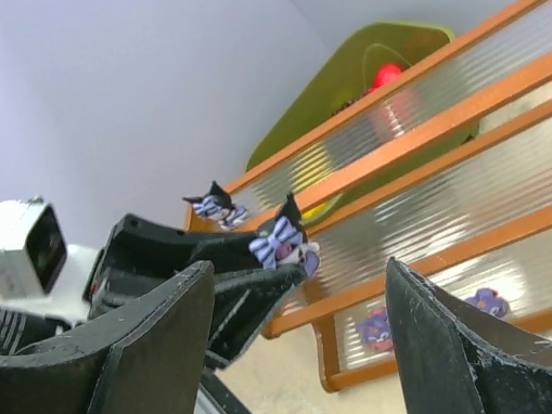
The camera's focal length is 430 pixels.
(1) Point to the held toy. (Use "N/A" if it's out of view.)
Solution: x=284, y=242
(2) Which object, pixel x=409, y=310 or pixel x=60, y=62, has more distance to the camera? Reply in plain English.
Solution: Probably pixel x=60, y=62.
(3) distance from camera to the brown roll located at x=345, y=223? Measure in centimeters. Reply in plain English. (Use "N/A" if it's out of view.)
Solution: N/A
